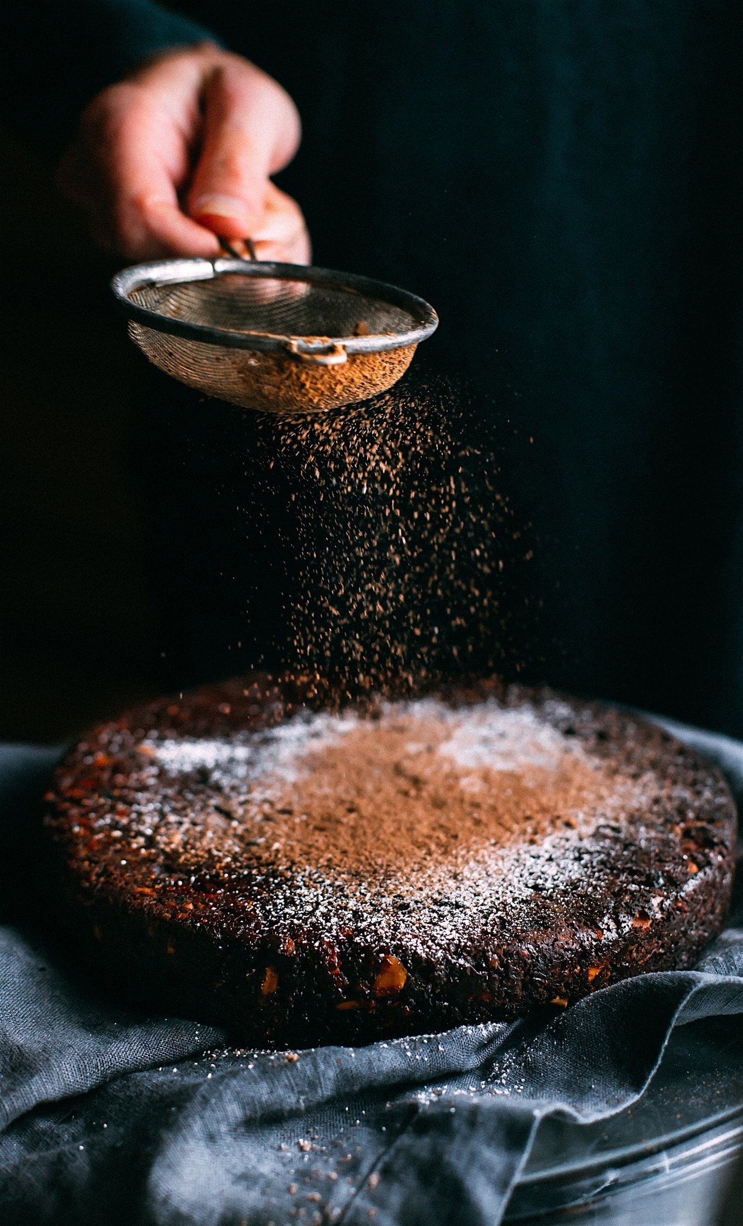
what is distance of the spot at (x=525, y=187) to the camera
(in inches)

23.2

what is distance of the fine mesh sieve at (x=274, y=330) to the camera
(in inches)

20.6

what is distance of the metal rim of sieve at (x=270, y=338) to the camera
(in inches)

17.8

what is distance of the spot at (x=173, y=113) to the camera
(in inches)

21.0

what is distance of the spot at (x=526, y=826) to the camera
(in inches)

18.4

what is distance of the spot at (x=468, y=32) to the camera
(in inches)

22.9

